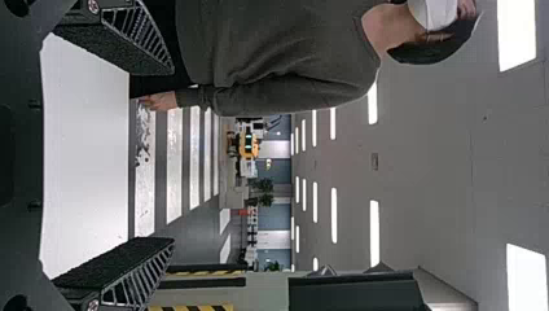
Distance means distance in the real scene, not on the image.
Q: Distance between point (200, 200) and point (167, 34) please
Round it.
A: 409 centimeters.
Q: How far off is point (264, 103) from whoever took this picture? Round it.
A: 82 centimeters.
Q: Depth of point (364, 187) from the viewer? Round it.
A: 464 centimeters.
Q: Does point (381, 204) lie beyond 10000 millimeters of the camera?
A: No.
